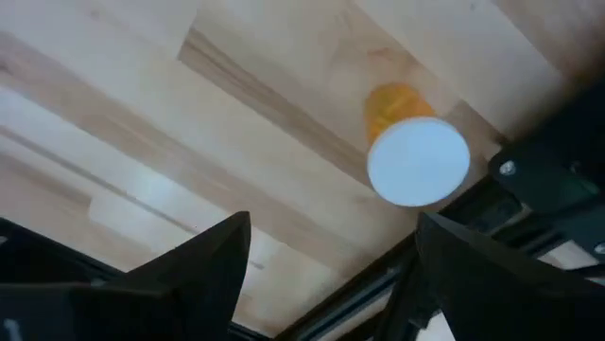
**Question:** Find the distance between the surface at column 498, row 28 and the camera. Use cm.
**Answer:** 16.9 cm

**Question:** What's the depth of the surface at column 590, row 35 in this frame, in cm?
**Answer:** 16.8 cm

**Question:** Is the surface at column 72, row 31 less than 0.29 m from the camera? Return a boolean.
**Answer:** true

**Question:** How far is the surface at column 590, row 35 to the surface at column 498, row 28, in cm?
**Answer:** 5.0 cm

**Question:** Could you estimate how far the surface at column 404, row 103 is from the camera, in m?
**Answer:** 0.180 m

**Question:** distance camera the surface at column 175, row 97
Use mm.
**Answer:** 203 mm

